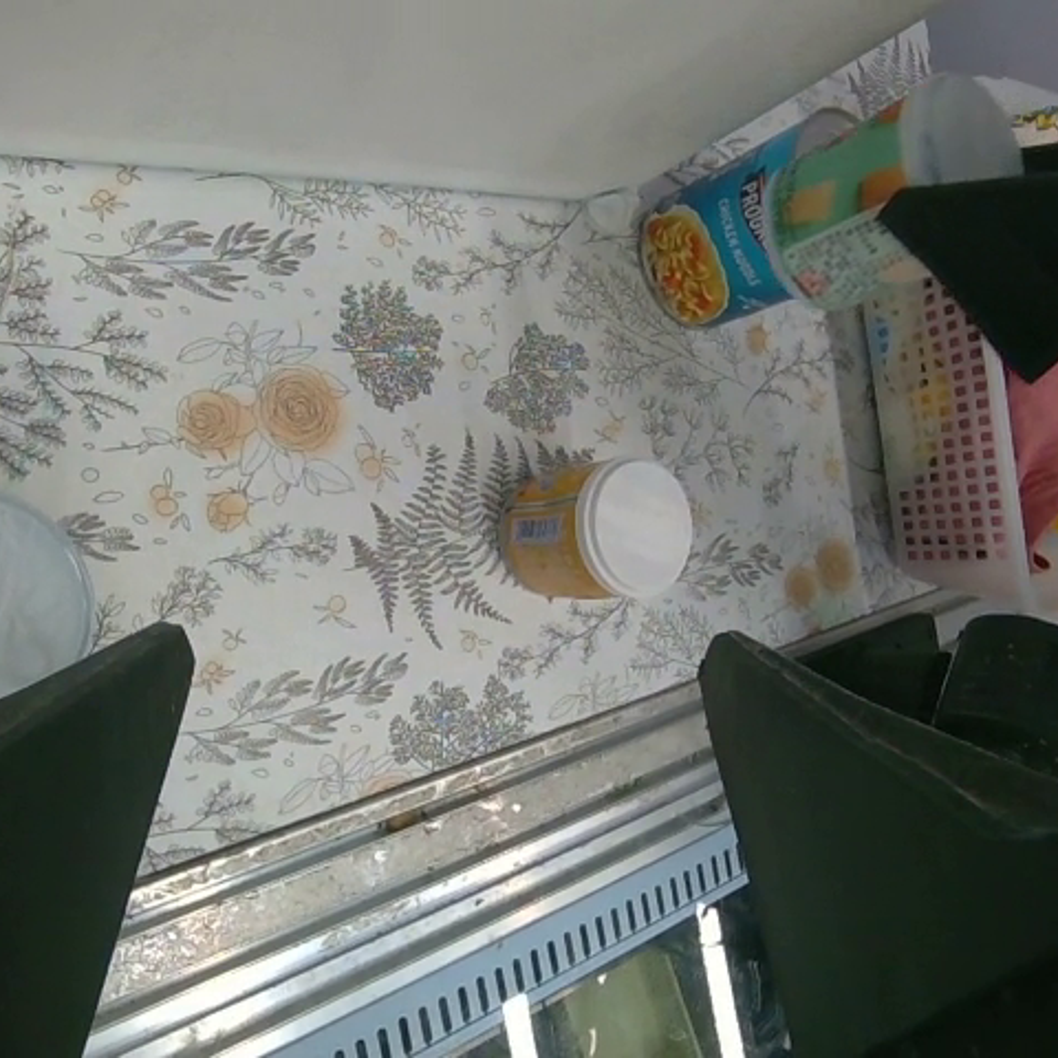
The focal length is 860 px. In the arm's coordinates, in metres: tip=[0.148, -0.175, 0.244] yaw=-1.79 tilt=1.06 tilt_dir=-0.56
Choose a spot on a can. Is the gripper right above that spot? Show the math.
Can: at (600, 530)
Going straight down, the gripper lands at: (148, 631)
Gap right in the image: about 0.176 m
Gap up in the image: about 0.044 m
Image right, in the arm's axes = (cos(yaw), sin(yaw)) = (cos(-1.79), sin(-1.79)) = (-0.217, -0.976)
Image up, in the arm's axes = (-sin(yaw), cos(yaw)) = (0.976, -0.217)
Move = gap right * image right + gap up * image up = 0.176 * (-0.217, -0.976) + 0.044 * (0.976, -0.217) = (0.005, -0.181) m
New position = tip + move = (0.148, -0.175) + (0.005, -0.181) = (0.153, -0.356) m
Distance to move = sqrt(0.005^2 + (-0.181)^2) = 0.181 m
Lined up (within 0.02 m)? 0.181 >= 0.02, so no
